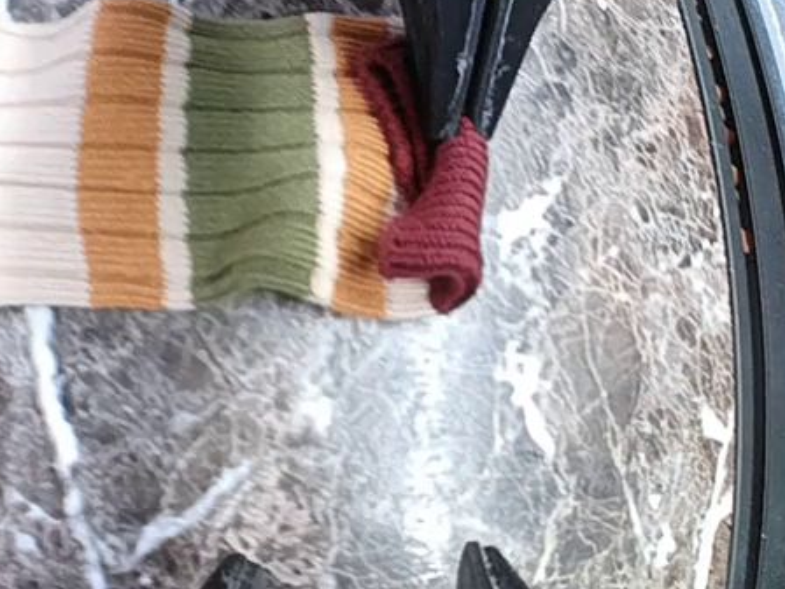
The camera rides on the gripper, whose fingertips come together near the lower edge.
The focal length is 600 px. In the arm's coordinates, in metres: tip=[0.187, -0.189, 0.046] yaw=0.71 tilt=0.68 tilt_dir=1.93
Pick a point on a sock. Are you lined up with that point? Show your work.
Sock: pixel (125, 155)
Spot straight below the gripper: (319, 530)
Gap right in the image: about -0.046 m
Gap up in the image: about 0.082 m
Image right, in the arm's axes = (cos(yaw), sin(yaw)) = (cos(0.71), sin(0.71)) = (0.758, 0.652)
Image up, in the arm's axes = (-sin(yaw), cos(yaw)) = (-0.652, 0.758)
Move = gap right * image right + gap up * image up = -0.046 * (0.758, 0.652) + 0.082 * (-0.652, 0.758) = (-0.088, 0.032) m
New position = tip + move = (0.187, -0.189) + (-0.088, 0.032) = (0.099, -0.157) m
Distance to move = sqrt((-0.088)^2 + 0.032^2) = 0.094 m
Lined up (within 0.02 m)? 0.094 >= 0.02, so no
